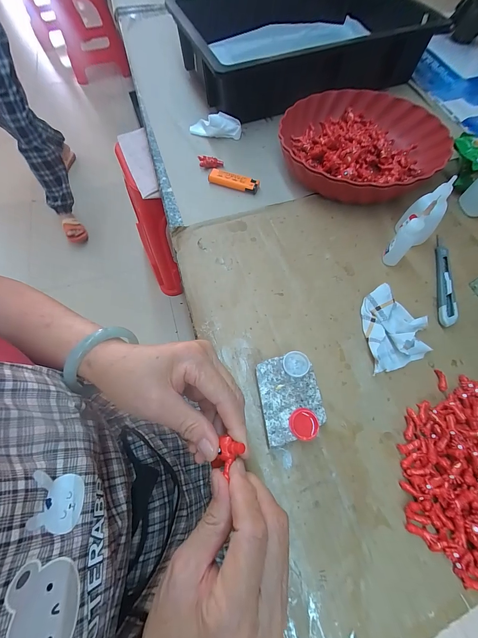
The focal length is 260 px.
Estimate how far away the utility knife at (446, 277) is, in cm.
33.1
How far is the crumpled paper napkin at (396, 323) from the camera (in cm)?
30.4
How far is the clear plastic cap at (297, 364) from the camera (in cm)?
27.6
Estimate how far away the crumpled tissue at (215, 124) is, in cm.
46.6
